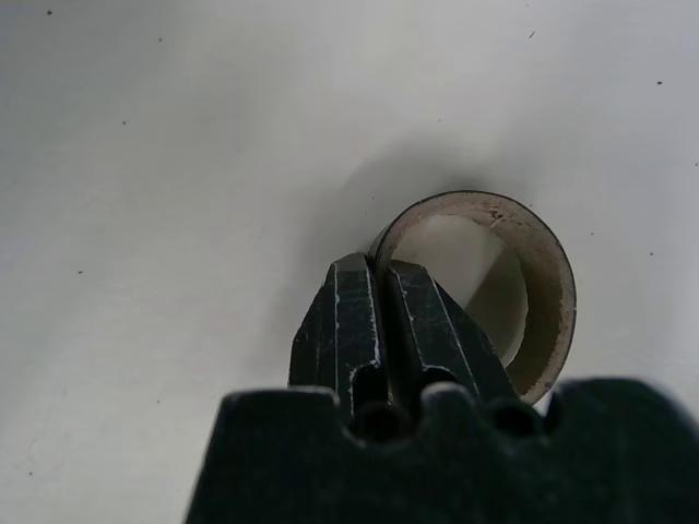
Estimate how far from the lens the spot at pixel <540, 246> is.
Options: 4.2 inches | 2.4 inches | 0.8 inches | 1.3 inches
4.2 inches
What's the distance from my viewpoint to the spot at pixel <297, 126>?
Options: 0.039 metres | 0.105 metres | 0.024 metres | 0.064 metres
0.105 metres
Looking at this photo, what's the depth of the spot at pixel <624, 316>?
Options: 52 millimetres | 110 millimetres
110 millimetres
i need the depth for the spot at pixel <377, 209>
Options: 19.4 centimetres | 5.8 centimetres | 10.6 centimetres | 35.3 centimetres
10.6 centimetres
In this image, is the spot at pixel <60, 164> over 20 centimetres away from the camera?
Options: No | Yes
No
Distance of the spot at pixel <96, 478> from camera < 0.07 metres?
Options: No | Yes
No
